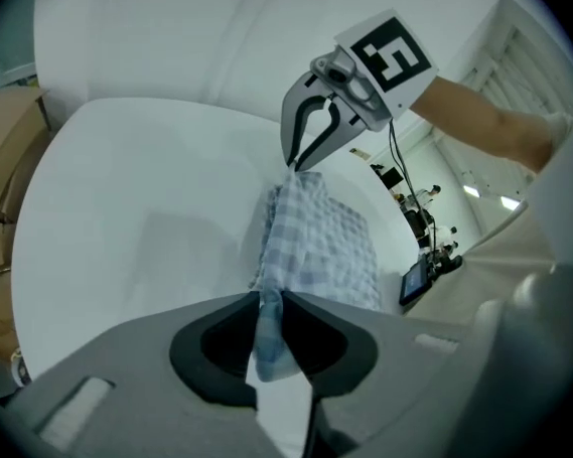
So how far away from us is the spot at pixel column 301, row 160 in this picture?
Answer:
18.3 centimeters
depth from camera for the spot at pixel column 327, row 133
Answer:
15.7 centimeters
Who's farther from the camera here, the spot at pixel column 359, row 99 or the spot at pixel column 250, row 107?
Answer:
the spot at pixel column 250, row 107
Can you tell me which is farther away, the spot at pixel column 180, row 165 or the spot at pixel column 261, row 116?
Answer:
the spot at pixel column 261, row 116
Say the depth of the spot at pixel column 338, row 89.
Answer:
11.8 centimeters
